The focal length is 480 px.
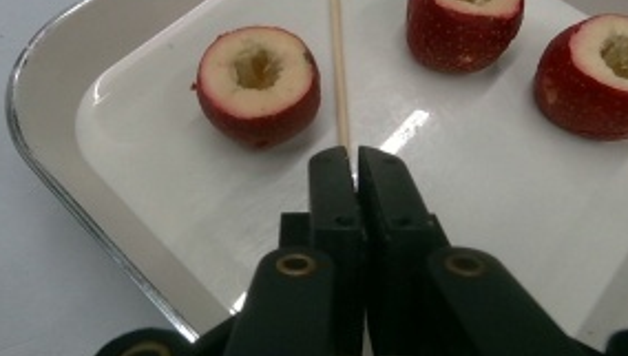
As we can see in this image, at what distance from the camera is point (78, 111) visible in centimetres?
12.3

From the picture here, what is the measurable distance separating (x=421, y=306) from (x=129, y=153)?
8.2 centimetres

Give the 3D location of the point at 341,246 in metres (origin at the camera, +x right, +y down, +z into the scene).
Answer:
(0.004, 0.011, 0.076)

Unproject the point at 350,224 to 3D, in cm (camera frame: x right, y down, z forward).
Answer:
(0.6, 0.7, 7.8)

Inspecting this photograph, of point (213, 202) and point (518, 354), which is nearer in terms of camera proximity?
point (518, 354)

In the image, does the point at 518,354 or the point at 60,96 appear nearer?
the point at 518,354

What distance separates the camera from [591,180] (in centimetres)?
12.2

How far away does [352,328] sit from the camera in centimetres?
8.0

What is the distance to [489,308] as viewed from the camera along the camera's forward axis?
60 mm

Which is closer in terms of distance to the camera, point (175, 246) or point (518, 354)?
point (518, 354)

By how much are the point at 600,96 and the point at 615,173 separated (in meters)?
0.024

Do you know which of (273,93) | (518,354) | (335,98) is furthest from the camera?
(335,98)

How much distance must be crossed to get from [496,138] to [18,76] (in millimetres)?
117

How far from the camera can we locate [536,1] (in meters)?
0.147

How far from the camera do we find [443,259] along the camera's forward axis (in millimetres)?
69

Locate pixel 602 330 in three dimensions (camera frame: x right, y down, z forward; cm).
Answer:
(6.3, 3.3, 10.6)

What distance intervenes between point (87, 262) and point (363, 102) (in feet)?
0.258

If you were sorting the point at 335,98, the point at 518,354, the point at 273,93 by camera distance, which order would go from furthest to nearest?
1. the point at 335,98
2. the point at 273,93
3. the point at 518,354

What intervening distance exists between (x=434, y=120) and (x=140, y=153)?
7.6cm

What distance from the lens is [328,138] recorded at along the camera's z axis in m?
0.123

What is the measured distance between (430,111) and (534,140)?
2.8 centimetres

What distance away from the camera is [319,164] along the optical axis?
0.319 ft

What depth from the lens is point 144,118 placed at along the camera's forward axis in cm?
12.4
